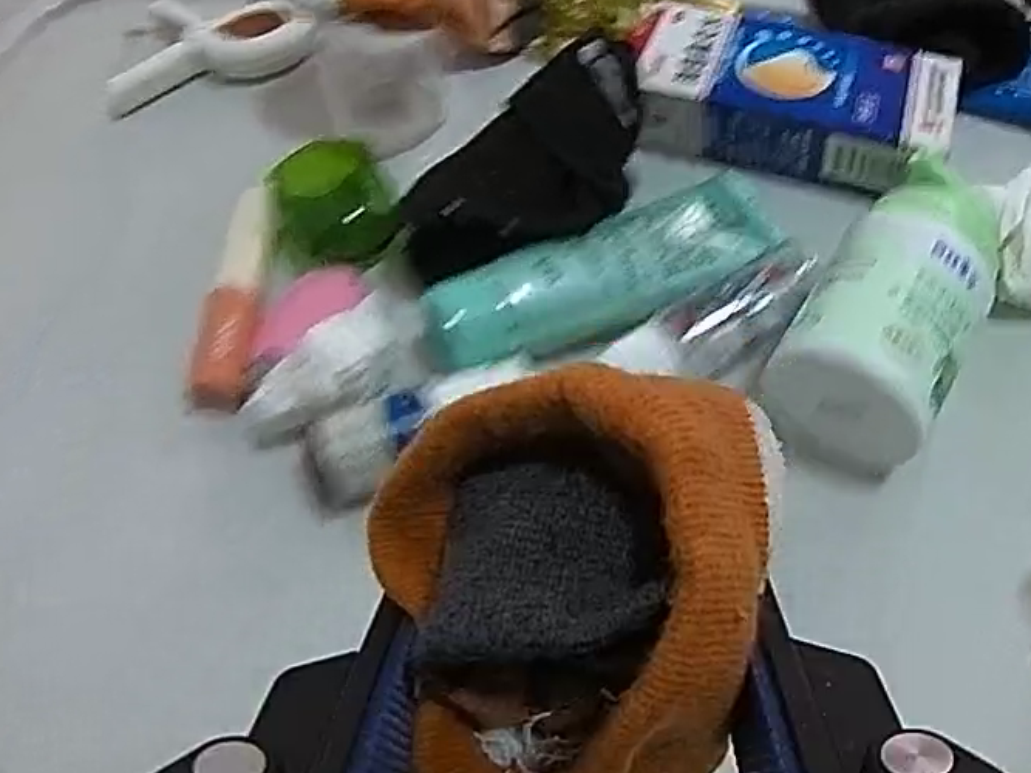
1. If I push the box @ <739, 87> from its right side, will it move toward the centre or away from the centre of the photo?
toward the centre
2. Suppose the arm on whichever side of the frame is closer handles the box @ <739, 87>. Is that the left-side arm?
no
